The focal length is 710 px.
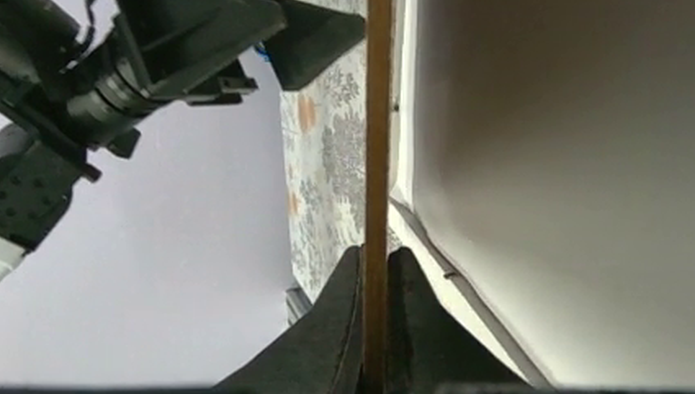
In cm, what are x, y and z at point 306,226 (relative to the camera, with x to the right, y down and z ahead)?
(-4.6, 3.3, 81.8)

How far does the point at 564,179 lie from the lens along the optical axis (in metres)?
0.295

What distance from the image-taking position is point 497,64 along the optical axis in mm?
339

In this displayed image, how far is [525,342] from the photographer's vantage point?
0.349 m

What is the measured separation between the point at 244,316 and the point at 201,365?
87 millimetres

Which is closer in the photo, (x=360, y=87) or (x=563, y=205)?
(x=563, y=205)

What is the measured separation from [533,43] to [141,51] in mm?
204

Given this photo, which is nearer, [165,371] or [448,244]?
[448,244]

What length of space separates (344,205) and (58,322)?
46.9 centimetres

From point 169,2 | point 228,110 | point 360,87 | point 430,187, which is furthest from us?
point 228,110

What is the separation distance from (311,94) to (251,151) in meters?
0.236

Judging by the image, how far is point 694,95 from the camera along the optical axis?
0.717 ft

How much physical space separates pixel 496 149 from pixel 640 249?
11.2 cm

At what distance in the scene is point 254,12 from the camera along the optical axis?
0.362 m

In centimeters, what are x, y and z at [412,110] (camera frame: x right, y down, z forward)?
(4.3, -5.7, 45.9)

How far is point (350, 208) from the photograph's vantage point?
0.619m

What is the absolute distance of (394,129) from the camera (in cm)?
49.8

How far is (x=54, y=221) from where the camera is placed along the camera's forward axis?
48.3cm

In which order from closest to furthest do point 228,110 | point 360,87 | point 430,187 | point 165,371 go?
point 430,187, point 360,87, point 228,110, point 165,371

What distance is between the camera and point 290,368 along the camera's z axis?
0.273 ft

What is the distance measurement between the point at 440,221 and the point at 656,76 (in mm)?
216

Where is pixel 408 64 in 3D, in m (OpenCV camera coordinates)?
(0.040, -0.087, 0.458)

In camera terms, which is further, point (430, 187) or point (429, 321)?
point (430, 187)
